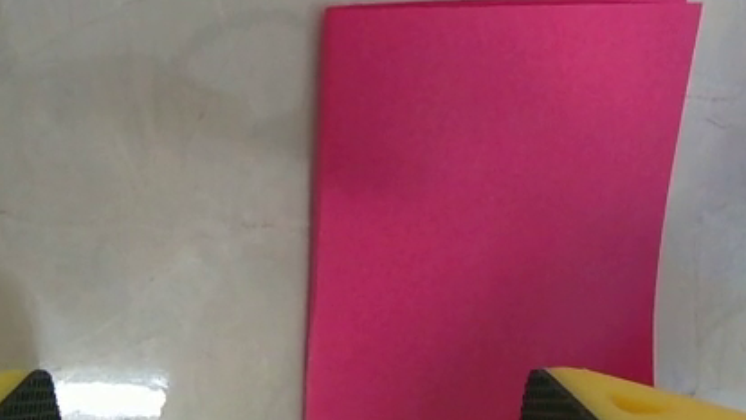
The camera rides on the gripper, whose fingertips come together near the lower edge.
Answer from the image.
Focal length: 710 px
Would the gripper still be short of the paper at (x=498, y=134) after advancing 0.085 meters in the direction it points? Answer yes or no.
No

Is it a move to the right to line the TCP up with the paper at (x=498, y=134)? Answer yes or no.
Yes

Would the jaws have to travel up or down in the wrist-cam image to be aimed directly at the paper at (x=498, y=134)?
Up

